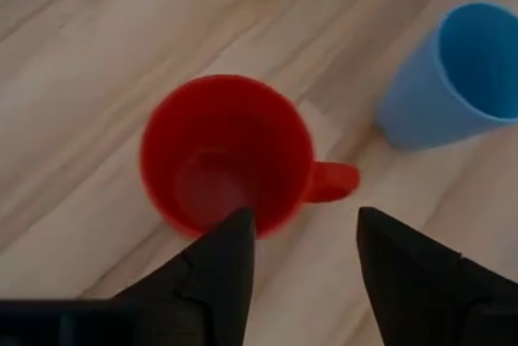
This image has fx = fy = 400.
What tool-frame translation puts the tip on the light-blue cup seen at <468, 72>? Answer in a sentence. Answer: Along the gripper's own axes, the light-blue cup seen at <468, 72> is offset from the fingertips by 126 mm to the right, 20 mm up and 188 mm forward.
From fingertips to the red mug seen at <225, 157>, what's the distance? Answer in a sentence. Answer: From the fingertips, the distance to the red mug seen at <225, 157> comes to 175 mm.
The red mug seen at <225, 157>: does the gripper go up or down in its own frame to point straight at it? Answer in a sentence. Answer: In the tool frame, the vertical direction toward the red mug seen at <225, 157> is down.
